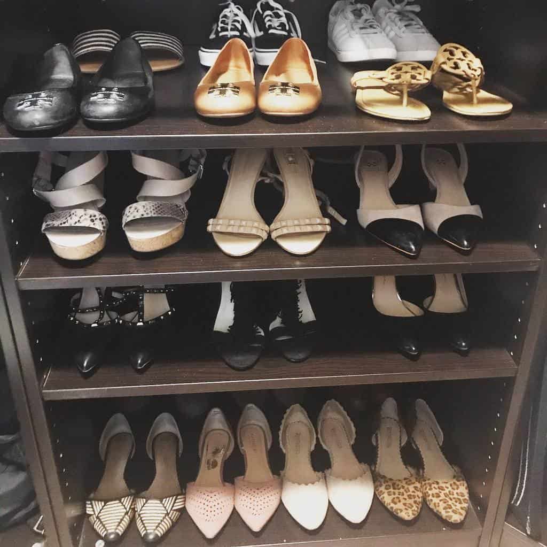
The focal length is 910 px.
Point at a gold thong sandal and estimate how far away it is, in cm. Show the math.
Pixel: (465, 83)
Edges: (437, 52), (493, 115)
Size in pixels = sqrt((493 - 437)^2 + (115 - 52)^2) = 84 px
True size: about 11.1 cm
Depth = focal length * true size / size in pixels = 910 * 11.1 / 84 = 120.2 cm
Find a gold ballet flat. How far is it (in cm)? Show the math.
Pixel: (228, 84)
Edges: (215, 117), (243, 41)
Size in pixels = sqrt((243 - 215)^2 + (117 - 41)^2) = 81 px
True size: about 10.4 cm
Depth = focal length * true size / size in pixels = 910 * 10.4 / 81 = 116.8 cm
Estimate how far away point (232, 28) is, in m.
1.320
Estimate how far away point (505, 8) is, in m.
1.281
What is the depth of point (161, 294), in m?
1.376
